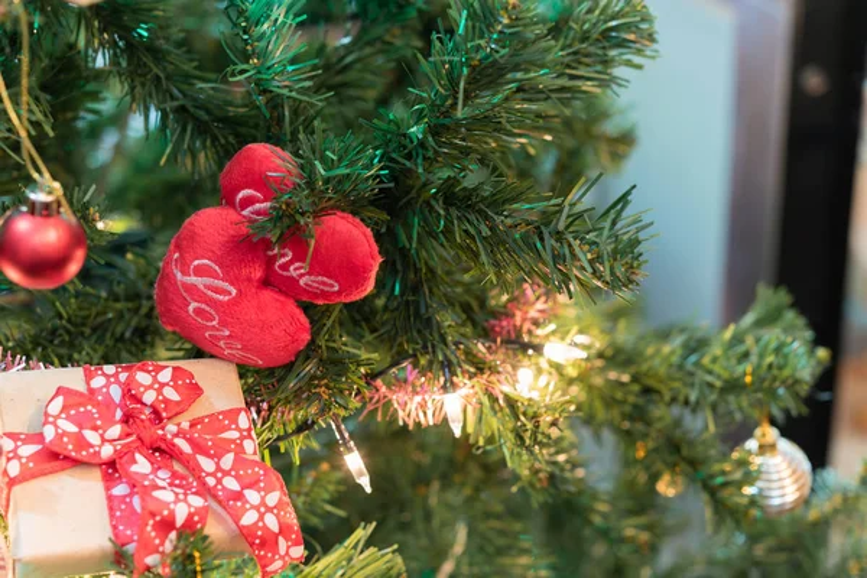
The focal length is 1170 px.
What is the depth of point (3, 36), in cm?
52.8
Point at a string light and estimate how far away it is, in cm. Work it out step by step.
Pixel: (351, 454)
Opposite edges: (333, 418), (369, 493)
Apparent span = sqrt((369 - 333)**2 + (493 - 418)**2) = 83 px
Physical span ~ 3.8 cm
Distance = focal length * physical span / apparent span = 1170 * 3.8 / 83 = 53.6 cm
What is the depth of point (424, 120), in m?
0.504
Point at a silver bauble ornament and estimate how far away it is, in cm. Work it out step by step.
Pixel: (778, 471)
Opposite edges: (762, 424), (791, 510)
Apparent span = sqrt((791 - 762)**2 + (510 - 424)**2) = 91 px
Physical span ~ 5.1 cm
Distance = focal length * physical span / apparent span = 1170 * 5.1 / 91 = 65.6 cm
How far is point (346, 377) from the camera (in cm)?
52.0
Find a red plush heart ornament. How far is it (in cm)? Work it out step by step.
Pixel: (227, 294)
Opposite edges: (179, 231), (282, 363)
Apparent span = sqrt((282 - 179)**2 + (363 - 231)**2) = 167 px
Physical span ~ 7.1 cm
Distance = focal length * physical span / apparent span = 1170 * 7.1 / 167 = 49.7 cm
